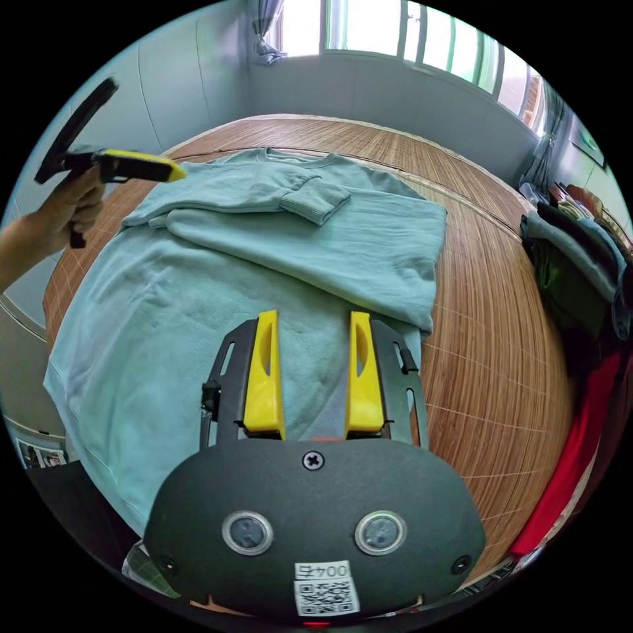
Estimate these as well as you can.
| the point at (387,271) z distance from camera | 7 inches. |
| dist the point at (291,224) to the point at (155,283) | 8 inches. |
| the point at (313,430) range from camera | 5 inches. |
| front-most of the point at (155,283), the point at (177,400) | The point at (177,400). |
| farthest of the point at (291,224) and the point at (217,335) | The point at (291,224). |
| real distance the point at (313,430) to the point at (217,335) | 5 inches. |
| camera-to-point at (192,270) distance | 7 inches. |
